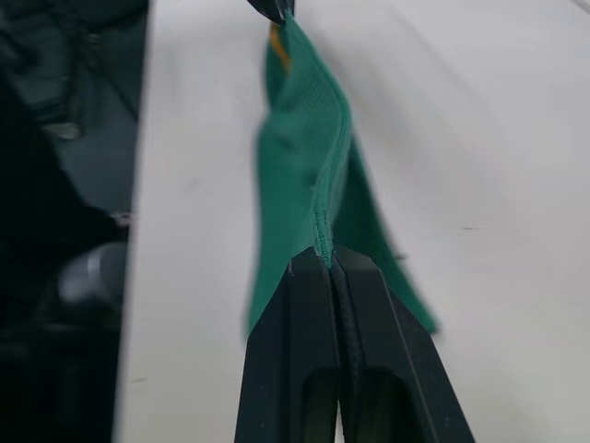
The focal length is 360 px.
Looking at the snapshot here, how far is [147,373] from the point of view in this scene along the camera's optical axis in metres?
0.19

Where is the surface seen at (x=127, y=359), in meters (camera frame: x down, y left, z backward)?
(0.075, 0.090, -0.194)

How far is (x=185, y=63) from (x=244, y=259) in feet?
0.73

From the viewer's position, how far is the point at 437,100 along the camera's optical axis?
0.862ft

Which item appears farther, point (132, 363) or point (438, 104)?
point (438, 104)

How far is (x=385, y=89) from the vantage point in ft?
0.90

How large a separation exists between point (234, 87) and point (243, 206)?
4.86 inches

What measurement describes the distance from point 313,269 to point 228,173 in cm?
19.2

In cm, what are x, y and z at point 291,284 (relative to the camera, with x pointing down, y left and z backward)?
(1.2, 0.1, -7.0)

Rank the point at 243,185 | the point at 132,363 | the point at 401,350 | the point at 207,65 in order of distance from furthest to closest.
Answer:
the point at 207,65
the point at 243,185
the point at 132,363
the point at 401,350

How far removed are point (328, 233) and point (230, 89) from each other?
24.2cm

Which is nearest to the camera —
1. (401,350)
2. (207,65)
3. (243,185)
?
(401,350)

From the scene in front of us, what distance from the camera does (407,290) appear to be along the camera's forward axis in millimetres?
183

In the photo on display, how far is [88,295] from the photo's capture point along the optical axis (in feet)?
1.05

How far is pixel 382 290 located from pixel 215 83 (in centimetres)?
28.7

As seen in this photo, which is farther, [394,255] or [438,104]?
[438,104]

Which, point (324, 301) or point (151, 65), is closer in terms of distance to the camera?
point (324, 301)

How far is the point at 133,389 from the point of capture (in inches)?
7.28

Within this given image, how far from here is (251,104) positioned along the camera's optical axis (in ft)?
0.94

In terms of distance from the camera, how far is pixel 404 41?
1.007 ft

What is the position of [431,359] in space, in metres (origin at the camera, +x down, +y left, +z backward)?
(0.023, -0.023, -0.060)

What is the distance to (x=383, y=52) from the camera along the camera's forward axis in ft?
0.98

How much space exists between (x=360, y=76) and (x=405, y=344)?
0.26 meters
